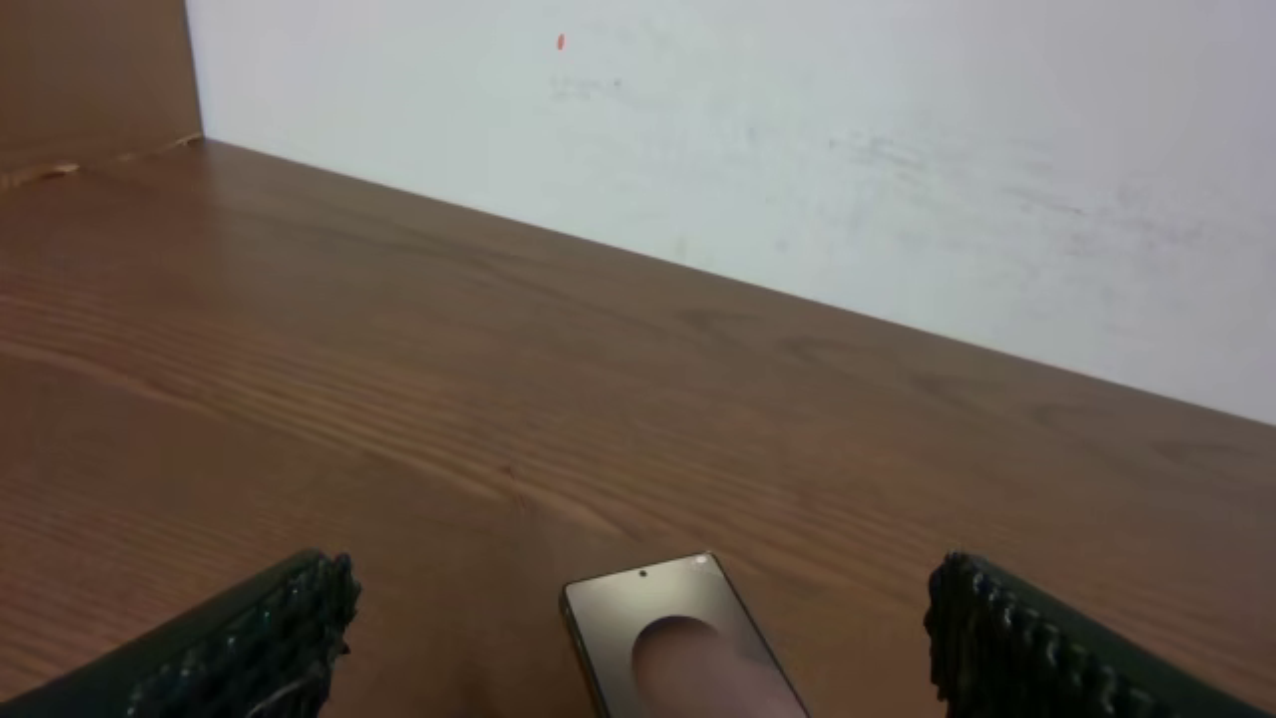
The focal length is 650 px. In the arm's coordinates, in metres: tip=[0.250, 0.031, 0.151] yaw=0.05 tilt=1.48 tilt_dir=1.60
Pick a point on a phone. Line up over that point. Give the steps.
Phone: pixel (674, 657)
Spot straight below the gripper: below the image
Gap right in the image ≈ 0.047 m
Gap up in the image ≈ 0.095 m
Image right, in the arm's axes = (cos(yaw), sin(yaw)) = (cos(0.05), sin(0.05)) = (0.999, 0.050)
Image up, in the arm's axes = (-sin(yaw), cos(yaw)) = (-0.050, 0.999)
Move = gap right × image right + gap up × image up = 0.047 × (0.999, 0.050) + 0.095 × (-0.050, 0.999) = (0.042, 0.097) m
Target = tip + move = (0.250, 0.031) + (0.042, 0.097) = (0.292, 0.128) m
Length of the move = √(0.042² + 0.097²) = 0.106 m
Already lined up (within 0.02 m)? 0.106 ≥ 0.02, so no
